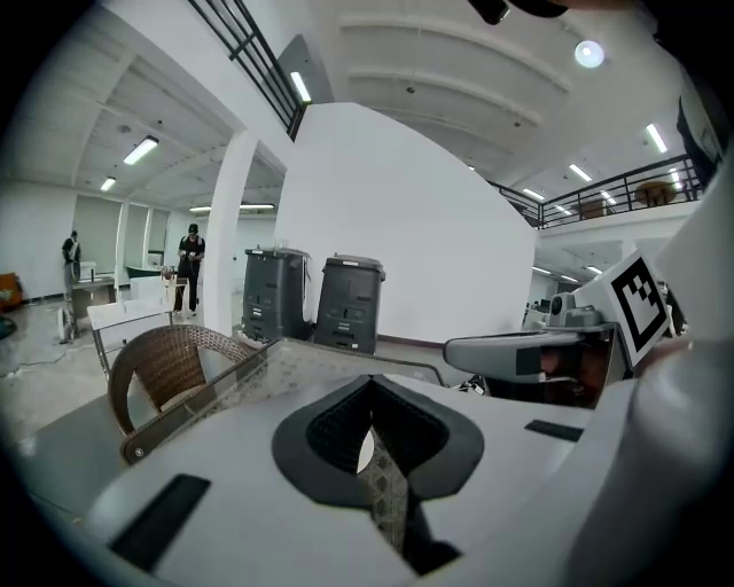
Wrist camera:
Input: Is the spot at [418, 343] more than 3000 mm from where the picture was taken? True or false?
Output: false
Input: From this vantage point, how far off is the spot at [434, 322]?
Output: 221.9 cm
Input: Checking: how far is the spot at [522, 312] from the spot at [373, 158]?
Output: 316.2 cm
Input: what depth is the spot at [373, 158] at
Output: 198.1 cm
